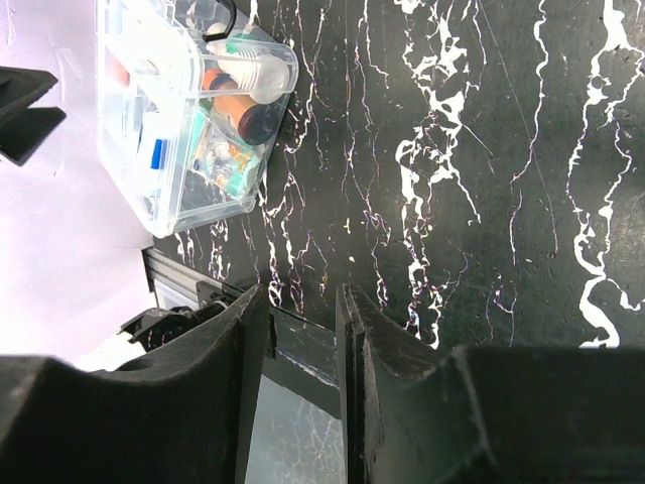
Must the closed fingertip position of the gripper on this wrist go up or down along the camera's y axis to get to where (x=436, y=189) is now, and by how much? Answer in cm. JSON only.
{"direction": "up", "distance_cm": 6.2}

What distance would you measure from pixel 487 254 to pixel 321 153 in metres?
0.184

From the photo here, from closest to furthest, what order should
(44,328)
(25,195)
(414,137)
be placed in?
(414,137) < (25,195) < (44,328)

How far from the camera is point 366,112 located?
343mm

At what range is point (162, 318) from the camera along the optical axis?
0.506 meters

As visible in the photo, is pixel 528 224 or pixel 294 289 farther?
pixel 294 289

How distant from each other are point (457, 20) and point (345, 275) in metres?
0.246

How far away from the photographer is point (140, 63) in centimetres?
34.7

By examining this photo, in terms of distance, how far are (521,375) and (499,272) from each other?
0.950 ft

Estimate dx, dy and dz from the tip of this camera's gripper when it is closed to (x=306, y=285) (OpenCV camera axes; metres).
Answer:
(-0.011, 0.030, 0.315)

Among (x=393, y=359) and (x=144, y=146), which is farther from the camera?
(x=144, y=146)

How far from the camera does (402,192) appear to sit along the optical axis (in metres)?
0.339

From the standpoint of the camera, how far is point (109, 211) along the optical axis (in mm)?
736

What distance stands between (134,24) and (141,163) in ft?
0.394

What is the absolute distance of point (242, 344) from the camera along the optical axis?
0.304ft

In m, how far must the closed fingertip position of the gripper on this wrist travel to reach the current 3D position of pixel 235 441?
0.069

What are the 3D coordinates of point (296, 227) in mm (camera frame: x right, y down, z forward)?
(-30, -21, 450)

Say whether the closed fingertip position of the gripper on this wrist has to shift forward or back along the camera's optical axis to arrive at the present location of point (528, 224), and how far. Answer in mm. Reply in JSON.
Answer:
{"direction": "forward", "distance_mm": 124}

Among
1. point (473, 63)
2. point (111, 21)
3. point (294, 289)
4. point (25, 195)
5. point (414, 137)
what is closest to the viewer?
point (473, 63)

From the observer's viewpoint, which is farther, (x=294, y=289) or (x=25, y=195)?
(x=25, y=195)

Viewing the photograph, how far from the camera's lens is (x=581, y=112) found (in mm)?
235

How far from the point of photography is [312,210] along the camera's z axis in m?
0.423

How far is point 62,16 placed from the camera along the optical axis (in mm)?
624

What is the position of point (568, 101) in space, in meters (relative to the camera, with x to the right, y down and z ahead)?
(0.149, -0.088, 0.238)

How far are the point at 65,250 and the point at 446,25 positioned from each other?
2.325 feet

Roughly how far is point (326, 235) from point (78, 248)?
1.751 ft

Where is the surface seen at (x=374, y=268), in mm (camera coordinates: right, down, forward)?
(49, 22, 384)
